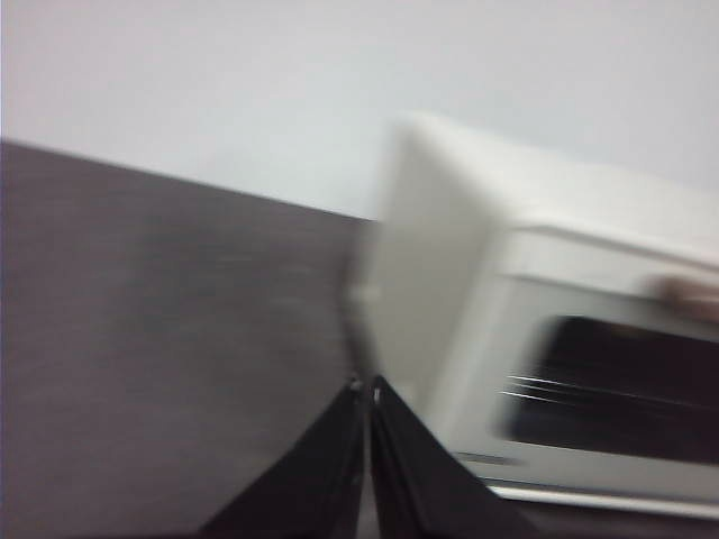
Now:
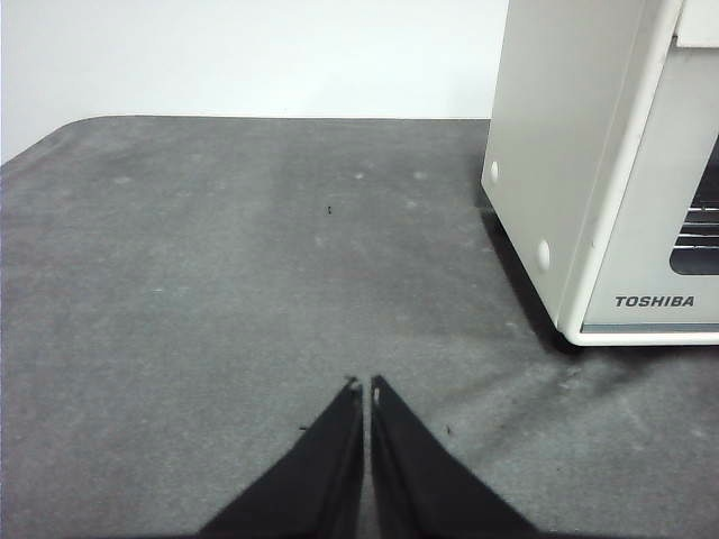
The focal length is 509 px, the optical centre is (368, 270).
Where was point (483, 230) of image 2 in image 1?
[345, 342]
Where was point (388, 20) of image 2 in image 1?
[285, 114]
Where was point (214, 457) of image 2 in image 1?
out of view
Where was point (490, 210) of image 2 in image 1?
[352, 319]
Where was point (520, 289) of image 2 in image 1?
hidden
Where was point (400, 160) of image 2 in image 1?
[275, 248]
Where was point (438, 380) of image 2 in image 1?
hidden
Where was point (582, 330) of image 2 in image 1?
hidden
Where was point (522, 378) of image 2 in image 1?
hidden
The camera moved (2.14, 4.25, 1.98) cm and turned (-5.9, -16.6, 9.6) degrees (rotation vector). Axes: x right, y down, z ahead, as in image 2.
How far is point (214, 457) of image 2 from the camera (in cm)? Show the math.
In image 1: out of view, so can't triangulate
Depth by eye ≈ 24.4 cm
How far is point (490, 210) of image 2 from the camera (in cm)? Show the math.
In image 1: (352, 319)
Lens distortion: small
Without the rotation = (352, 319) rotated by (5.9, 16.6, -9.6) degrees = (506, 256)
Disparity in y = 256 − 210 = 46 px
Pixels from centre = 256 − 270 = -14 px
Depth = (focal length × move down − pixels from centre × move ahead) ÷ disparity = (509 × 4.25 − (-14) × 1.98) ÷ 46 = (2163.25 − (-27.72)) ÷ 46 = 2190.97 ÷ 46 = 47.6 cm
